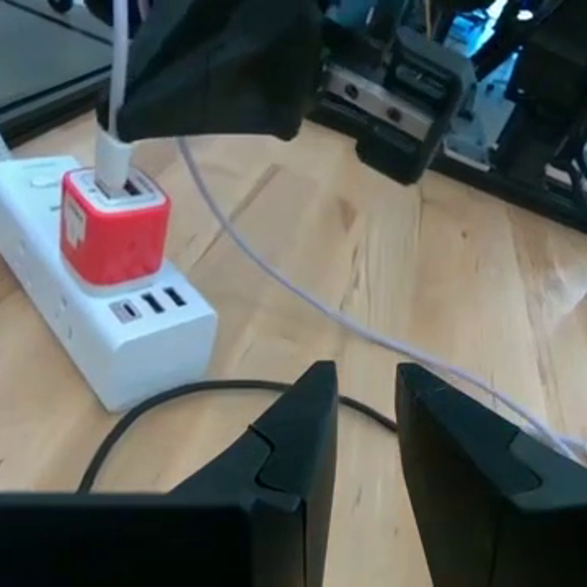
- Is the plug within reach for the gripper fingertips if they can only go 53 millimetres in a straight line? (Y/N)
- N
- In this view, are the fingertips located to the right of the red charger? (Y/N)
- Y
- Does the white power strip have to shift right or left so it's in the horizontal middle of the photo?
- right
- In this photo, would you say the plug is down or up from the white power strip?
- up
- For moving the red charger to the white power strip, state the direction in the image: up or down.
- down
